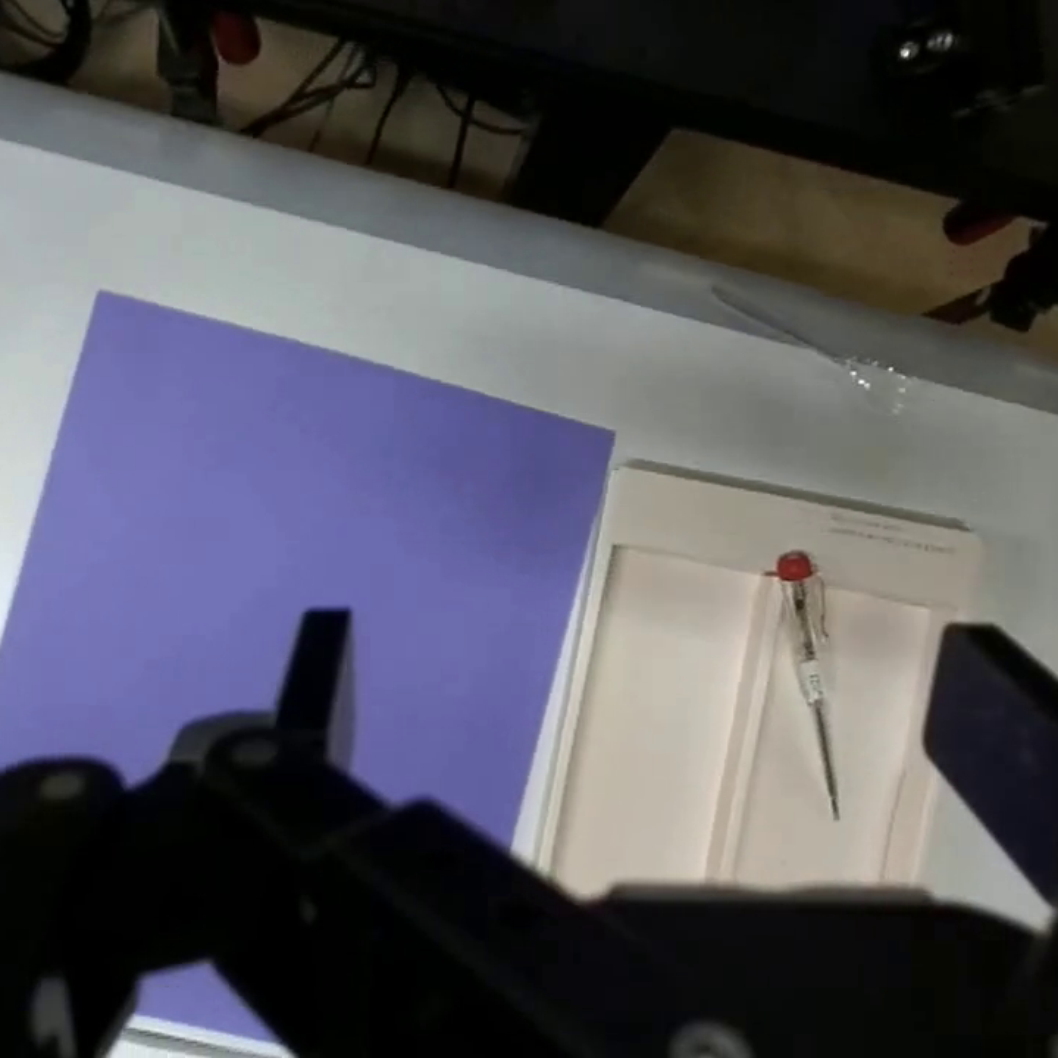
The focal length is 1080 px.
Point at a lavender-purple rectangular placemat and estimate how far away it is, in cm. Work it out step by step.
Pixel: (287, 479)
Edges: (26, 550), (549, 688)
Apparent size = √((549 − 26)² + (688 − 550)²) = 541 px
Real size ≈ 25.6 cm
Depth = focal length × real size ÷ apparent size = 1080 × 25.6 ÷ 541 = 51.1 cm
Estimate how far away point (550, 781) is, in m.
0.520
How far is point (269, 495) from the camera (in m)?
0.514
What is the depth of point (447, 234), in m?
0.527
